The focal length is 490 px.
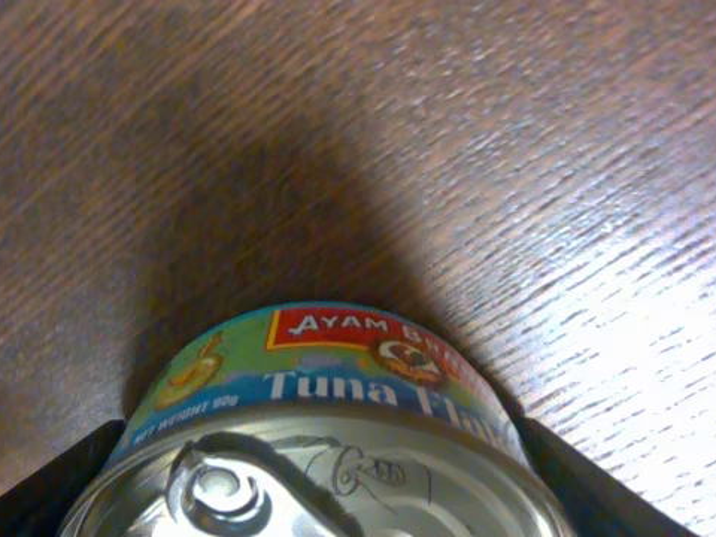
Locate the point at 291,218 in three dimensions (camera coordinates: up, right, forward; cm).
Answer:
(0.8, -1.1, 8.1)

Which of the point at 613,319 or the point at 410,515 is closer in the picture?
the point at 410,515

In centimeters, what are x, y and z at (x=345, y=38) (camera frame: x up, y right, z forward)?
(3.4, -0.2, 7.2)

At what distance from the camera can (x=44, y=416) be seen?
93 mm

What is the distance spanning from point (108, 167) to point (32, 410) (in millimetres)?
54

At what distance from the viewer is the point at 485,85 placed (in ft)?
0.25

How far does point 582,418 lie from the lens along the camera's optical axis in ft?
0.32

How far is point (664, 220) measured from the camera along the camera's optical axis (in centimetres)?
8.4

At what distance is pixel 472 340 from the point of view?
0.09m

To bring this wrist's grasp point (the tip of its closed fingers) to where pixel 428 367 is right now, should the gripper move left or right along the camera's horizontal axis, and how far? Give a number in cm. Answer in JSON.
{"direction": "right", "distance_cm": 1.8}

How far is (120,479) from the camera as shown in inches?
2.40

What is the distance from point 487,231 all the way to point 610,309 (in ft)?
0.09

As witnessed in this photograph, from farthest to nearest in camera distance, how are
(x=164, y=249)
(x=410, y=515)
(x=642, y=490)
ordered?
1. (x=642, y=490)
2. (x=164, y=249)
3. (x=410, y=515)

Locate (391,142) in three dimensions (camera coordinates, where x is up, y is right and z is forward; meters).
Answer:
(0.020, 0.005, 0.078)

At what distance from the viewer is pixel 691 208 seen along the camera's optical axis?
83 millimetres

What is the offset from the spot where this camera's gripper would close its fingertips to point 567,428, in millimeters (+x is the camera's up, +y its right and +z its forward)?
(3, 48, 3)

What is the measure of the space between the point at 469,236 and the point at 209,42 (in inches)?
2.03

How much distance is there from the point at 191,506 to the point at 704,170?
3.61 inches

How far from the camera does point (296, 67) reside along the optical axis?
73 mm

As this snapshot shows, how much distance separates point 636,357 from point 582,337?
1.1 cm

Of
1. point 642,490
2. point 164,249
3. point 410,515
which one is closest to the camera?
point 410,515

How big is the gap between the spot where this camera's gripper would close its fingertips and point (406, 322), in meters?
0.03

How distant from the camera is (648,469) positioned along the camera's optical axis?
0.333 ft

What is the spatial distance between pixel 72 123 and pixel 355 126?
1.80 inches

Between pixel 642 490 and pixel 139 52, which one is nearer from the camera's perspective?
pixel 139 52
